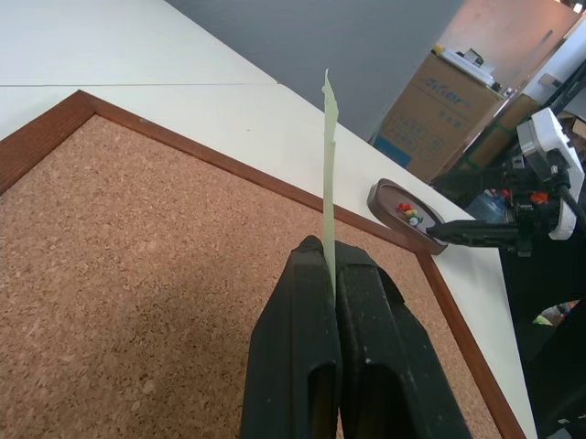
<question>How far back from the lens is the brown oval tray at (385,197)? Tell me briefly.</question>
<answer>It's 37.6 cm away.</answer>
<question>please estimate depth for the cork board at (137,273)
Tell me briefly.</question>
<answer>Roughly 15.2 cm.</answer>
